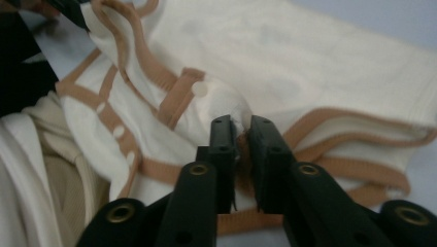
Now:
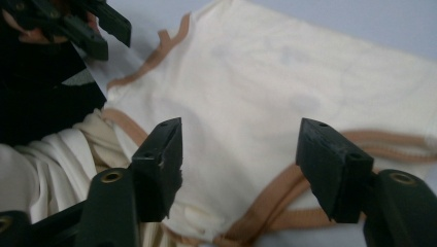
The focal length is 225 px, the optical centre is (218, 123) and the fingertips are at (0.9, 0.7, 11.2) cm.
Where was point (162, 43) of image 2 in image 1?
[129, 15]
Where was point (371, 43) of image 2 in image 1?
[353, 25]
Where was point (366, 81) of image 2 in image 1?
[348, 65]
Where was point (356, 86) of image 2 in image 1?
[337, 70]
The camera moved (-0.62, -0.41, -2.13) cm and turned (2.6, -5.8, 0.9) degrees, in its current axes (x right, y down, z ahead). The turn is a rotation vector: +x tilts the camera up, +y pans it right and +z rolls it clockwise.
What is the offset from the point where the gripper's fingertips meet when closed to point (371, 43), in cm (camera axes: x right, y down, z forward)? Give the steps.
Same point in image 1: (353, 25)
Lens distortion: small
Corrected for the turn = (353, 25) rotated by (-2.6, 5.8, -0.9) degrees = (381, 28)
Shift in y = 28 - 43 = -15 px
Pixels from centre = 28 - 123 = -95 px
Depth = (focal length * move down - pixels from centre * move ahead) / shift = (225 * (-0.41) - (-95) * (-2.13)) / (-15) = (-92.25 - 202.35) / (-15) = -294.6 / (-15) = 19.6 cm
Right of the camera ≈ 13.5 cm
Down from the camera ≈ -7.0 cm
Offset = (right, down, depth) - fingertips = (13.5, -7.0, 19.6) - (0.9, 0.7, 11.2) = (12.6, -7.7, 8.4) cm
Between the fingers? no
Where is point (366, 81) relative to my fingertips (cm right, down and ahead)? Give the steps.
Same point in image 1: (348, 65)
Lens distortion: small
Corrected for the turn = (348, 65) rotated by (-2.6, 5.8, -0.9) degrees = (378, 70)
Shift in x = 378 - 366 = 12 px
Pixels from centre = 378 - 218 = 160 px
Depth = (focal length * move right - pixels from centre * move ahead) / shift = (225 * (-0.62) - 160 * (-2.13)) / 12 = (-139.5 - (-340.8)) / 12 = 201.3 / 12 = 16.8 cm
Right of the camera ≈ 11.2 cm
Down from the camera ≈ -3.1 cm
Offset = (right, down, depth) - fingertips = (11.2, -3.1, 16.8) - (0.9, 0.7, 11.2) = (10.3, -3.8, 5.6) cm
Between the fingers? no
